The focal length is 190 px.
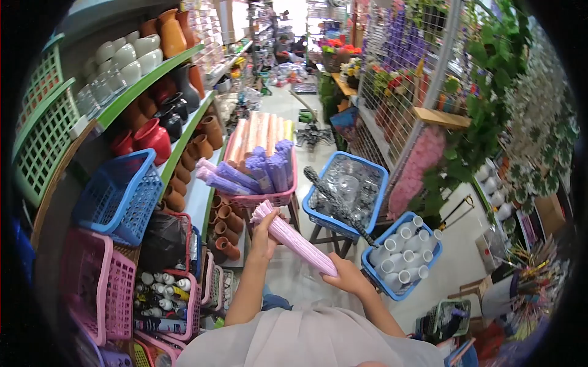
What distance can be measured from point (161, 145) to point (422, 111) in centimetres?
101.4

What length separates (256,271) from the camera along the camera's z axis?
1.239 feet

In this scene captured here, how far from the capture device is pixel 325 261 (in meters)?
0.422

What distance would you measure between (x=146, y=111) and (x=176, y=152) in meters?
0.291

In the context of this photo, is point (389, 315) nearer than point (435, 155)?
Yes

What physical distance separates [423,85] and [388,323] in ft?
3.018

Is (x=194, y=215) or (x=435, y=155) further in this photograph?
(x=194, y=215)

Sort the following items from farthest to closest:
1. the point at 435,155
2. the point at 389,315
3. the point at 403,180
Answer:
the point at 403,180
the point at 435,155
the point at 389,315

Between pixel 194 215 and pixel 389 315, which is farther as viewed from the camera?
pixel 194 215

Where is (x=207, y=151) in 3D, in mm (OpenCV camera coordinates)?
(-600, -198, 1132)

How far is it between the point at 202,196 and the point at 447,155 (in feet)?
4.086

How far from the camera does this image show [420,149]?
73.1cm

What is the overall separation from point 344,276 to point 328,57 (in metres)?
2.324

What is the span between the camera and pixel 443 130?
0.612 meters

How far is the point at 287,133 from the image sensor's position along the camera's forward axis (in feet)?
2.763

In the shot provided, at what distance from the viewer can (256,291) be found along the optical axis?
14.57 inches

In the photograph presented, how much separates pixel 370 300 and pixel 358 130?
1.447m

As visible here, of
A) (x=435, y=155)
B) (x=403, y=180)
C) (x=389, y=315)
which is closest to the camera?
(x=389, y=315)

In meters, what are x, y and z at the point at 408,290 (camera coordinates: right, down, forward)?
(0.511, 0.502, 0.649)

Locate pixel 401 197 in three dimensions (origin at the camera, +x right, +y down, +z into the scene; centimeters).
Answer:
(56.2, 8.3, 91.2)

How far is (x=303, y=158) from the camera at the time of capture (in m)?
2.125

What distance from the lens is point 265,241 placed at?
392 millimetres

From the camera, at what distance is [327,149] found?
82.57 inches
